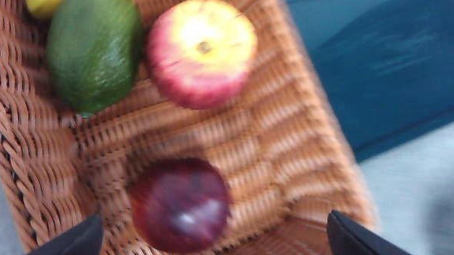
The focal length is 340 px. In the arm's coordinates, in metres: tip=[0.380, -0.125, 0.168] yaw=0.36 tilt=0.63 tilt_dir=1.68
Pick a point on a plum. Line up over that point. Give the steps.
Plum: pixel (182, 203)
Where the gripper would land: (195, 225)
Error right in the picture ≈ -0.008 m
Error up in the picture ≈ 0.012 m
Picture right, in the arm's axes = (cos(yaw), sin(yaw)) = (cos(0.36), sin(0.36)) = (0.936, 0.352)
Picture up, in the arm's axes = (-sin(yaw), cos(yaw)) = (-0.352, 0.936)
Move = error right * picture right + error up * picture up = -0.008 * (0.936, 0.352) + 0.012 * (-0.352, 0.936) = (-0.012, 0.008) m
Goal = tip + move = (0.380, -0.125) + (-0.012, 0.008) = (0.368, -0.117) m
Length of the move = sqrt((-0.012)^2 + 0.008^2) = 0.014 m
Lined up already (within 0.02 m)? 0.014 < 0.02, so yes
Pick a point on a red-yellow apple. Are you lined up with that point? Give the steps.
Red-yellow apple: pixel (201, 51)
Where the gripper would land: (195, 225)
Error right in the picture ≈ 0.002 m
Error up in the picture ≈ 0.102 m
Picture right, in the arm's axes = (cos(yaw), sin(yaw)) = (cos(0.36), sin(0.36)) = (0.936, 0.352)
Picture up, in the arm's axes = (-sin(yaw), cos(yaw)) = (-0.352, 0.936)
Move = error right * picture right + error up * picture up = 0.002 * (0.936, 0.352) + 0.102 * (-0.352, 0.936) = (-0.034, 0.096) m
Goal = tip + move = (0.380, -0.125) + (-0.034, 0.096) = (0.346, -0.029) m
Length of the move = sqrt((-0.034)^2 + 0.096^2) = 0.102 m
Lined up (within 0.02 m)? 0.102 >= 0.02, so no
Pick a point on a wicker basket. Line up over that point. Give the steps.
Wicker basket: pixel (287, 148)
Where the gripper would land: (195, 225)
Error right in the picture ≈ 0.071 m
Error up in the picture ≈ 0.056 m
Picture right, in the arm's axes = (cos(yaw), sin(yaw)) = (cos(0.36), sin(0.36)) = (0.936, 0.352)
Picture up, in the arm's axes = (-sin(yaw), cos(yaw)) = (-0.352, 0.936)
Move = error right * picture right + error up * picture up = 0.071 * (0.936, 0.352) + 0.056 * (-0.352, 0.936) = (0.047, 0.077) m
Goal = tip + move = (0.380, -0.125) + (0.047, 0.077) = (0.427, -0.048) m
Length of the move = sqrt(0.047^2 + 0.077^2) = 0.090 m
Lined up already (within 0.02 m)? 0.090 >= 0.02, so no
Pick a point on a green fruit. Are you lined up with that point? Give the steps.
Green fruit: pixel (93, 48)
Where the gripper would land: (195, 225)
Error right in the picture ≈ -0.063 m
Error up in the picture ≈ 0.103 m
Picture right, in the arm's axes = (cos(yaw), sin(yaw)) = (cos(0.36), sin(0.36)) = (0.936, 0.352)
Picture up, in the arm's axes = (-sin(yaw), cos(yaw)) = (-0.352, 0.936)
Move = error right * picture right + error up * picture up = -0.063 * (0.936, 0.352) + 0.103 * (-0.352, 0.936) = (-0.095, 0.074) m
Goal = tip + move = (0.380, -0.125) + (-0.095, 0.074) = (0.285, -0.051) m
Length of the move = sqrt((-0.095)^2 + 0.074^2) = 0.120 m
Lined up (within 0.02 m)? 0.120 >= 0.02, so no
